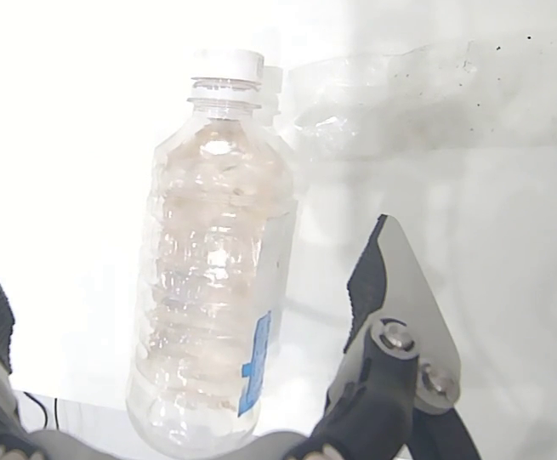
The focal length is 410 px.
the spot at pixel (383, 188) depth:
0.210 m
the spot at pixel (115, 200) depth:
0.216 m
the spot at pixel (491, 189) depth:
0.208 m
